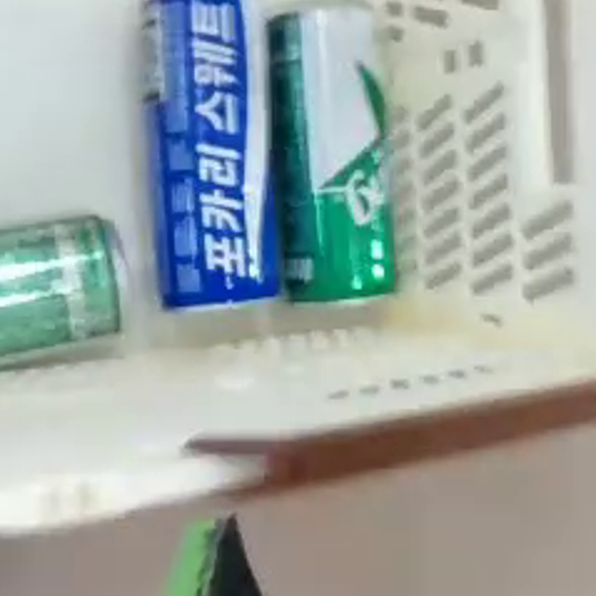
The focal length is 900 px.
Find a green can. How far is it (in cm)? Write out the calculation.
Position in the image: (337, 225)
Edge pixels: (322, 0), (341, 301)
Size in pixels = sqrt((341 - 322)^2 + (301 - 0)^2) = 302 px
True size ≈ 13.2 cm
Distance = focal length * true size / size in pixels = 900 * 13.2 / 302 = 39.3 cm
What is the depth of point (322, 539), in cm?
44.4
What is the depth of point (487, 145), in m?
0.356
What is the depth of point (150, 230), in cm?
38.9
